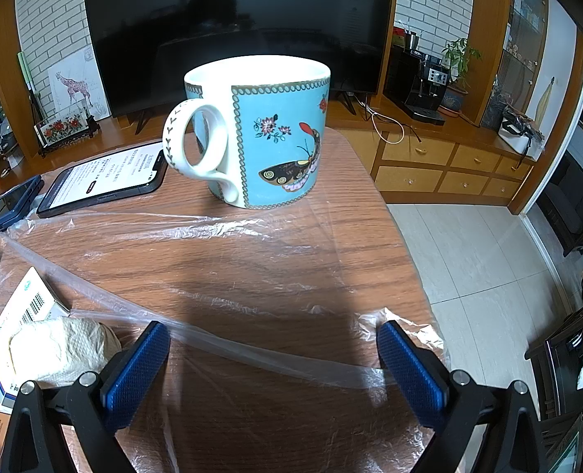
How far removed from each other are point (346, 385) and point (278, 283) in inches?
2.40

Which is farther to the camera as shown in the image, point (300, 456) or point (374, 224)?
point (374, 224)

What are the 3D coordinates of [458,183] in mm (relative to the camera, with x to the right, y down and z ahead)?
(1040, -348, 1302)

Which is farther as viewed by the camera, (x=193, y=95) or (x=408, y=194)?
(x=408, y=194)

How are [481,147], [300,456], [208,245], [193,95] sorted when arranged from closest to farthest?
[300,456], [193,95], [208,245], [481,147]

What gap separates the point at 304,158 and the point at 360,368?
4.57 inches

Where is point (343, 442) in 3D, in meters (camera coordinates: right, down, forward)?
(0.024, 0.086, 0.079)

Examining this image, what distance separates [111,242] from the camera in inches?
5.49

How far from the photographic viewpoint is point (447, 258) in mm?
1147

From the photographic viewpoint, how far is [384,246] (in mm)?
147

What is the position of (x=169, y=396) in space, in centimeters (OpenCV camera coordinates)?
(-5.4, 7.1, 8.7)

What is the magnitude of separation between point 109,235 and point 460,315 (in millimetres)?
1267

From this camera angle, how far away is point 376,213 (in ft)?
0.54

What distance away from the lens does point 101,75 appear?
0.69 metres

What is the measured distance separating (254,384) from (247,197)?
10.6 centimetres

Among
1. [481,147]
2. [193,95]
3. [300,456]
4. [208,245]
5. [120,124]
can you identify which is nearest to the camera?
[300,456]

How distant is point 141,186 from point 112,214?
0.03 m

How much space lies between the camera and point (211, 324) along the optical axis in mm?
111

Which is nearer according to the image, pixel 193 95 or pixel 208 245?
pixel 193 95

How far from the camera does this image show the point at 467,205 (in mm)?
1443

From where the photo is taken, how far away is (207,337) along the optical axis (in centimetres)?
10.7

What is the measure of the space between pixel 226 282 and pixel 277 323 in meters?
0.03

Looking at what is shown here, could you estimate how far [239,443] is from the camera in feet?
0.25
